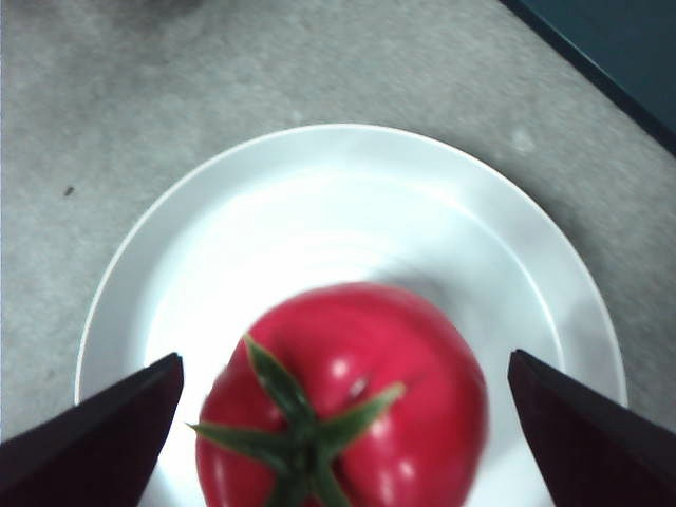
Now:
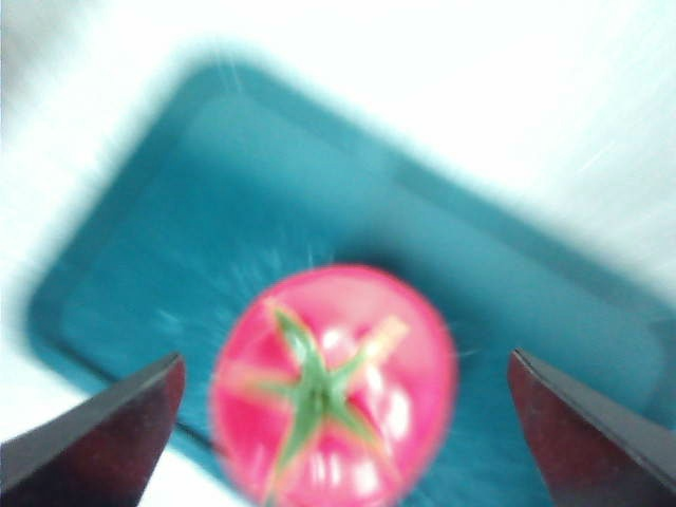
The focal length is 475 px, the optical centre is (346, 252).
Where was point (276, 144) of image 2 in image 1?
out of view
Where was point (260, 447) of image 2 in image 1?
out of view
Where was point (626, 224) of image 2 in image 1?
out of view
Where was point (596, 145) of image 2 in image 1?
out of view
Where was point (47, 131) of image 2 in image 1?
out of view
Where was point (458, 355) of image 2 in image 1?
out of view
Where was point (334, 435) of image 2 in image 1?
out of view
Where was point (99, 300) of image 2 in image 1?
out of view
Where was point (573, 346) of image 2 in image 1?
out of view
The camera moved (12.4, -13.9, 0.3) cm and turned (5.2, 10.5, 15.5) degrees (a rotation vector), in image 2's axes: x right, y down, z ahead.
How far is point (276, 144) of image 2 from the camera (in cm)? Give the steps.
Match in image 1: out of view, so can't triangulate
Estimated depth ≈ 21.4 cm
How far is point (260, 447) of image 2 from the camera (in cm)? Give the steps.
Match in image 1: out of view, so can't triangulate
Estimated depth ≈ 14.5 cm
